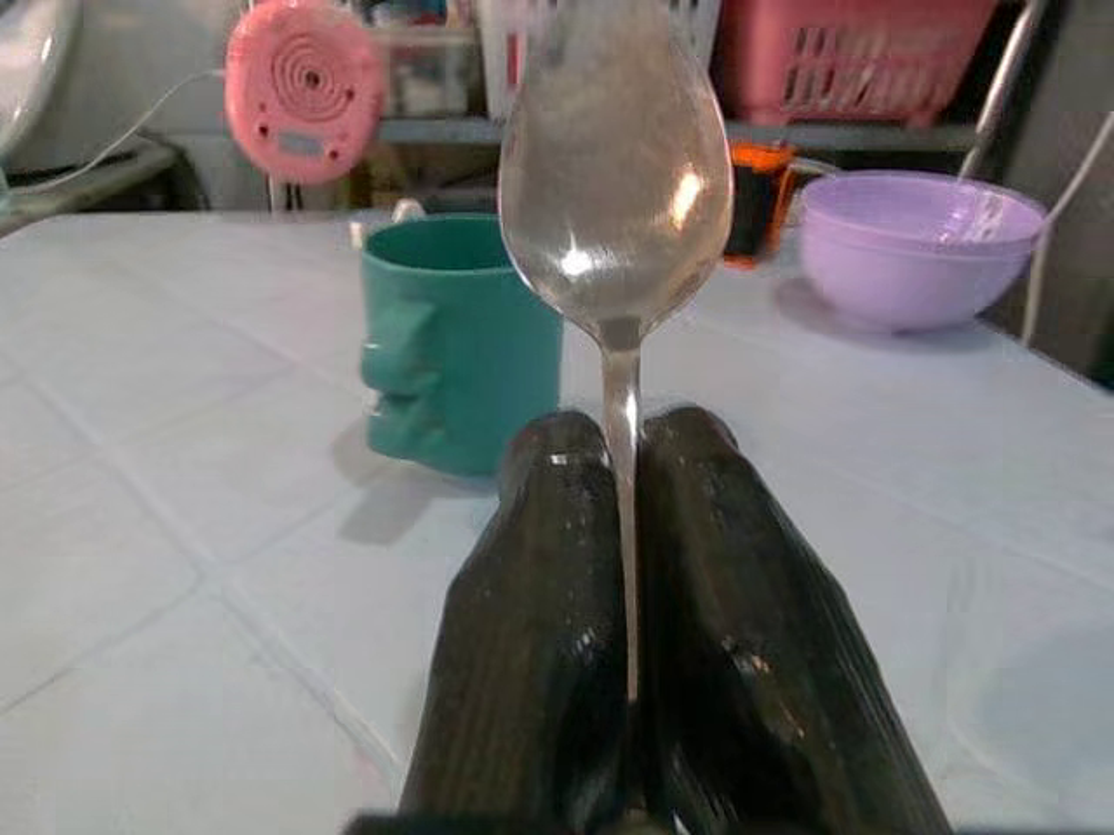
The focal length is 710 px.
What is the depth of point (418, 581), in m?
0.237
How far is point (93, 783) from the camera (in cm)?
17.3
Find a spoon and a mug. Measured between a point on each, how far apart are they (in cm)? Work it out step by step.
Spoon: at (617, 160), depth ≈ 11.7 cm
Mug: at (462, 348), depth ≈ 24.4 cm
Difference in the image plane ≈ 4.7 cm
Depth difference = 24.4 − 11.7 = 12.7 cm
Straight-line distance = √(difference in the image plane² + depth difference²) = √(4.7² + 12.7²) = 13.5 cm
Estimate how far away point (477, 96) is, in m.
0.682
